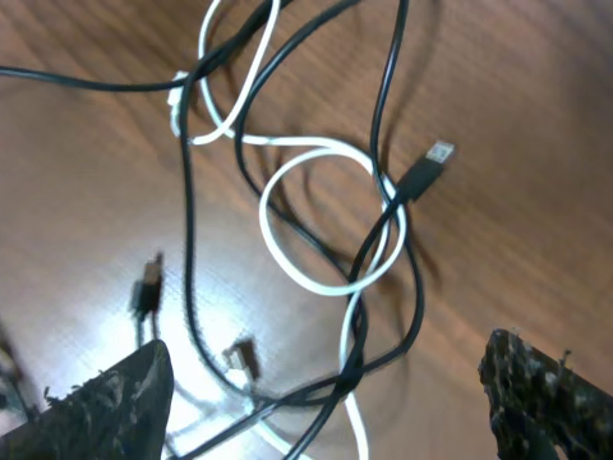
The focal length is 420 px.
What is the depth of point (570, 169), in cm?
23.9
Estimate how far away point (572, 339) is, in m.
0.237
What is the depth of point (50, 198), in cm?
26.0
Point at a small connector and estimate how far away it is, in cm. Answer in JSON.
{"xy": [427, 168], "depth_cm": 24.3}
